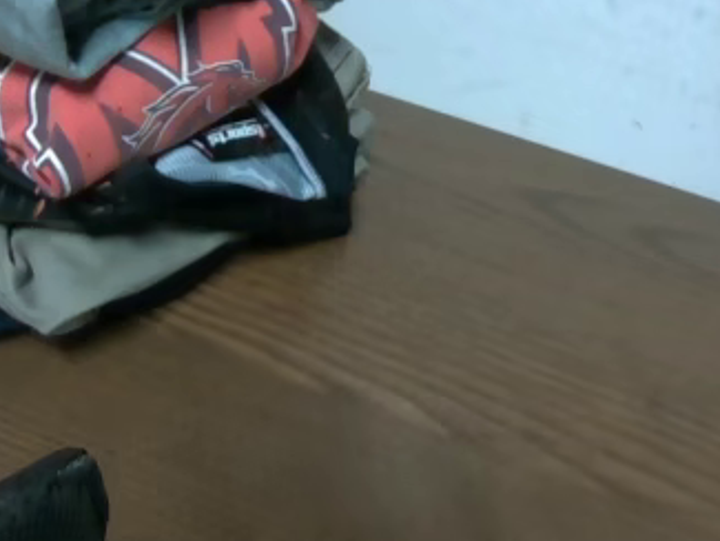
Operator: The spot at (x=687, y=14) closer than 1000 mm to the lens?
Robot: Yes.
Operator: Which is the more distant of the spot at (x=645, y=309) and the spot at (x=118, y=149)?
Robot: The spot at (x=645, y=309).
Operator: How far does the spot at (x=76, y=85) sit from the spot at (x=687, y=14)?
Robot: 427 mm.
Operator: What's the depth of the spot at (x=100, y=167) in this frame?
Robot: 303 mm.
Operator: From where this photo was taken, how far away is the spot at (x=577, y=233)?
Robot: 491 mm.
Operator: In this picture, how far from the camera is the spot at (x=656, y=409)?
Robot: 362 mm.
